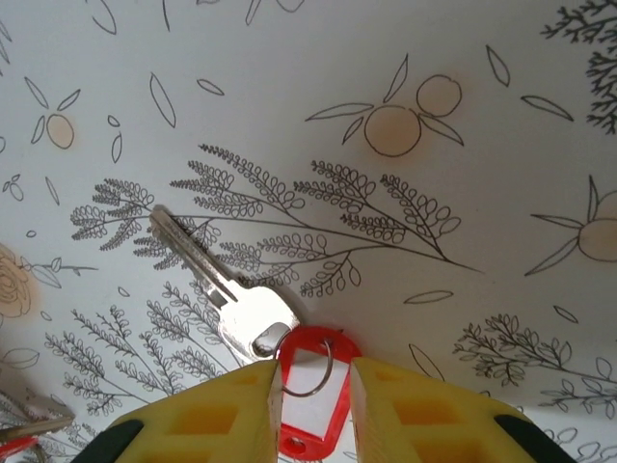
[request] Could you work out the 3D offset from the gripper's fingertips to the grey key? Three numbers please, in m, along the camera axes: x right, y down, z forward.
[reply] [-0.017, -0.014, 0.009]
[request] Express the red tag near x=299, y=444's location in a fingertip-centered frame whose axes match the camera (x right, y down, z forward). Units: m.
[reply] [-0.005, 0.028, 0.018]
